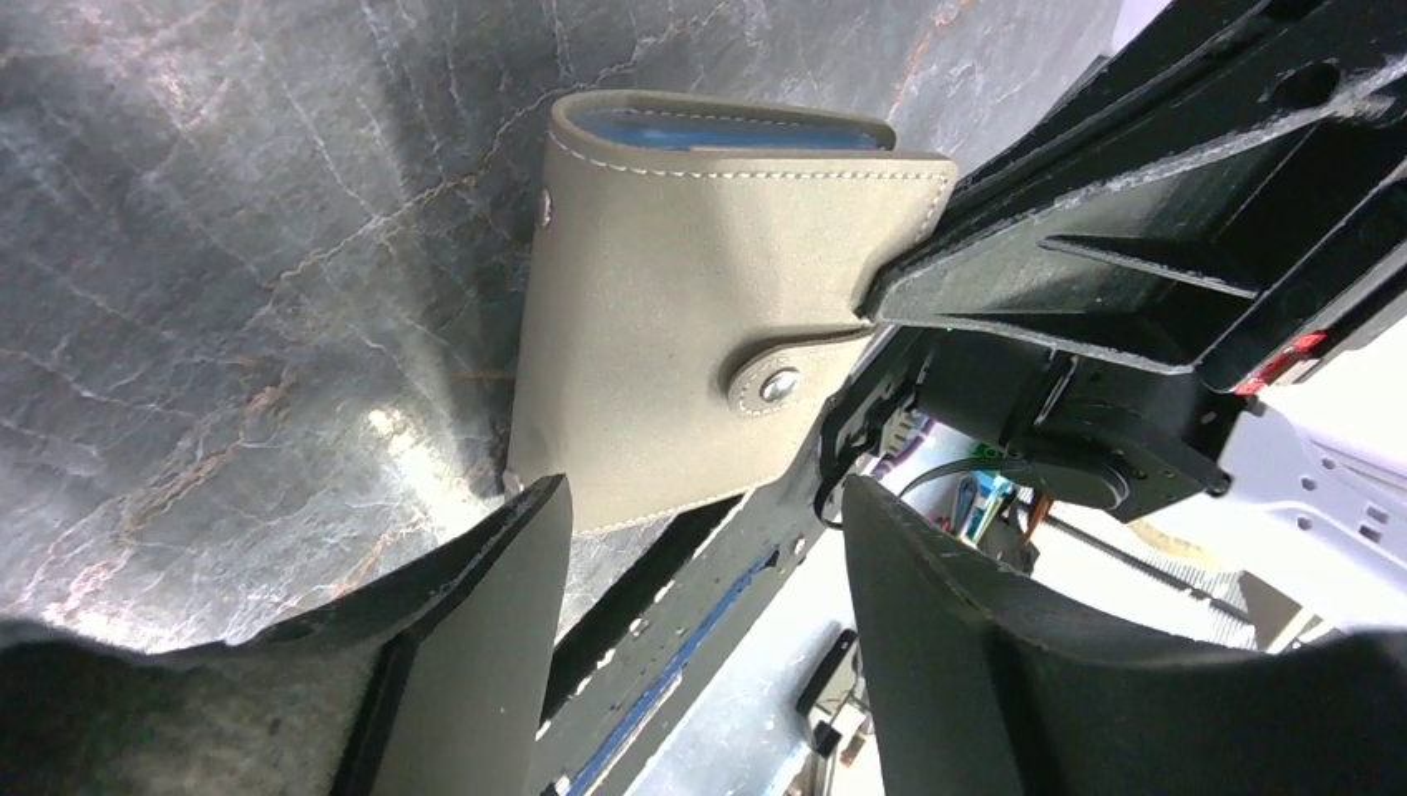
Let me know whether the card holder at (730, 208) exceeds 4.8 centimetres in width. yep
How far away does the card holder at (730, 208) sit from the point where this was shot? Maybe 12 centimetres.
